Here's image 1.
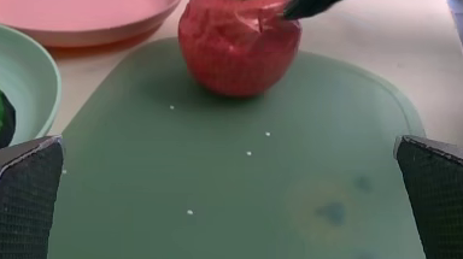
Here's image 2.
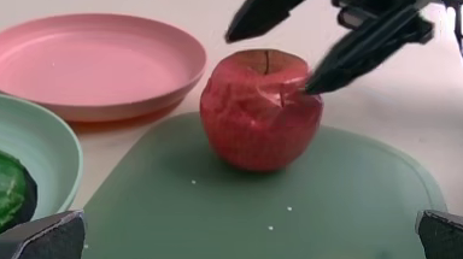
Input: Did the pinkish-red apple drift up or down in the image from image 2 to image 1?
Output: Up.
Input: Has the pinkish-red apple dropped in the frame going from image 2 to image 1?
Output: No.
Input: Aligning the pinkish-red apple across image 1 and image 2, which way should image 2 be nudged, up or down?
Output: Up.
